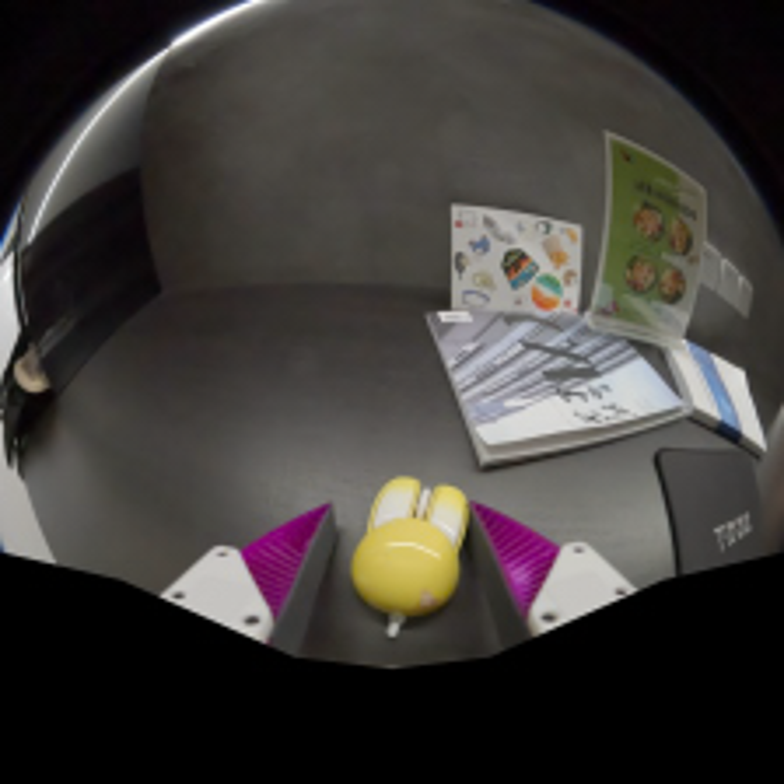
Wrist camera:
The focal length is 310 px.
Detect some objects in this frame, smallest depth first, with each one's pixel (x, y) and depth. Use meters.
- yellow computer mouse: [407, 558], 0.123 m
- gray book: [526, 386], 0.282 m
- white sticker sheet: [502, 260], 0.383 m

